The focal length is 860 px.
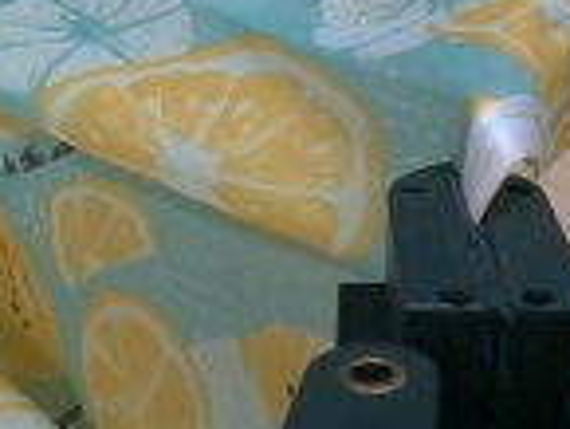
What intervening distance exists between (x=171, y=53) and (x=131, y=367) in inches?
2.55

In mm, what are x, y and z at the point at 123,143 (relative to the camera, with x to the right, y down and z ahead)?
(-30, -13, 164)

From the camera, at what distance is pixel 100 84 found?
0.170 meters

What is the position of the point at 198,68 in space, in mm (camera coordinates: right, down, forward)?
(-16, -28, 164)

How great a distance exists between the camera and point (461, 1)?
0.476ft

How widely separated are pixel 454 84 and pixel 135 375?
0.093 meters

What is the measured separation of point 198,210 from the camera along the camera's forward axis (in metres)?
0.161

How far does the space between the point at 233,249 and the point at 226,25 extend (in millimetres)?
43

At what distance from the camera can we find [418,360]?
2.86 inches

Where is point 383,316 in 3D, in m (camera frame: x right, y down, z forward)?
(0.011, 0.011, 0.091)

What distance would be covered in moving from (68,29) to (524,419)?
0.438 feet

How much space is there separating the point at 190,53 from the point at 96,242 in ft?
0.142

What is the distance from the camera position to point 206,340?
0.169 m

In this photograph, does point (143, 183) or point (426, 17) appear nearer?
point (426, 17)

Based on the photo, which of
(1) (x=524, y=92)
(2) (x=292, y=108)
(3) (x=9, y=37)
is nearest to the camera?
(1) (x=524, y=92)

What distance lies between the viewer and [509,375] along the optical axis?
0.258ft

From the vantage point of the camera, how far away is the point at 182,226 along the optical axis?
0.165 metres

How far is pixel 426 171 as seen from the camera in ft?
0.390

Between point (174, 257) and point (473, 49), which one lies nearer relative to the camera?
point (473, 49)

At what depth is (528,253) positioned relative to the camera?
8.8cm

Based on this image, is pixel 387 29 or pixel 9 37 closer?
pixel 387 29

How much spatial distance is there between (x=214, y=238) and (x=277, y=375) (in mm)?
28

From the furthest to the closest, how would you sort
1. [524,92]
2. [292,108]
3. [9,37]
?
1. [9,37]
2. [292,108]
3. [524,92]
